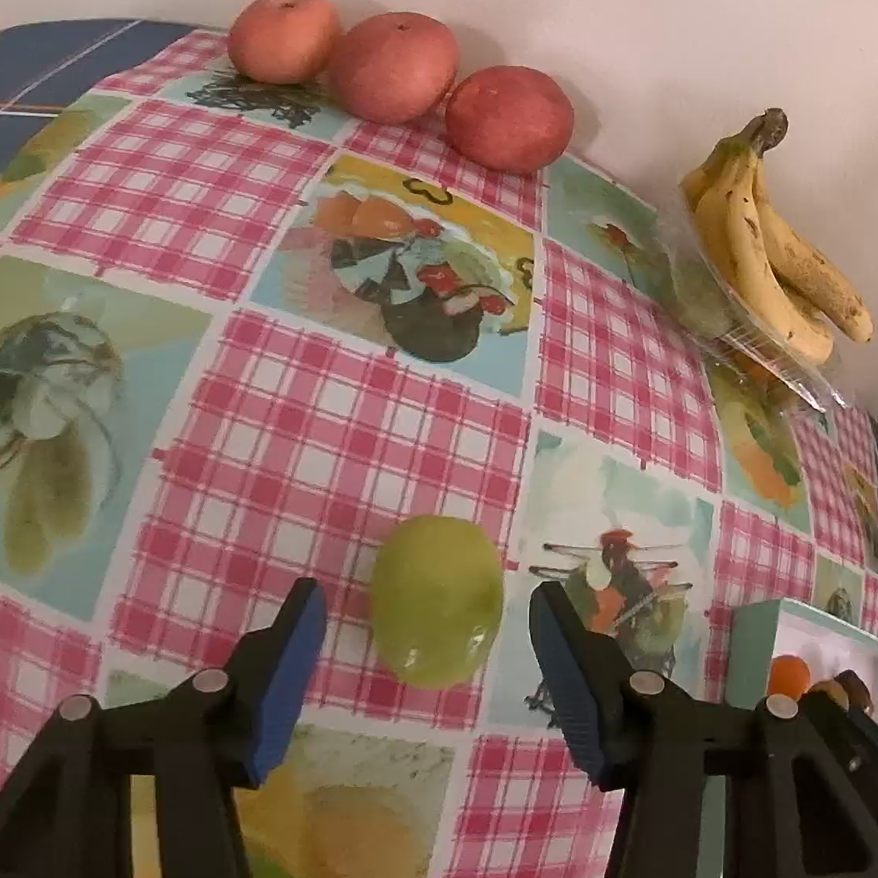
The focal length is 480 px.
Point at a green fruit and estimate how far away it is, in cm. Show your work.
Location: (439, 569)
Edge pixels: (371, 602), (502, 602)
Size in pixels = 502 - 371 = 131 px
Actual size ≈ 3.6 cm
Depth = focal length * actual size / size in pixels = 480 * 3.6 / 131 = 13.2 cm
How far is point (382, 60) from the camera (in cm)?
19.0
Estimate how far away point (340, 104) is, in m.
0.225
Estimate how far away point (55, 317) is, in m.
0.133
